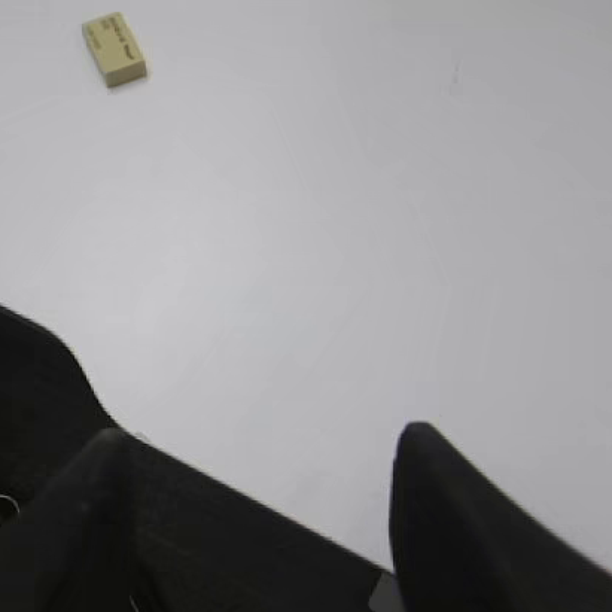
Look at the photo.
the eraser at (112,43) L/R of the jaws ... left
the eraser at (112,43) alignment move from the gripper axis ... left: 70 mm, up: 52 mm
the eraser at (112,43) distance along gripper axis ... 284 mm
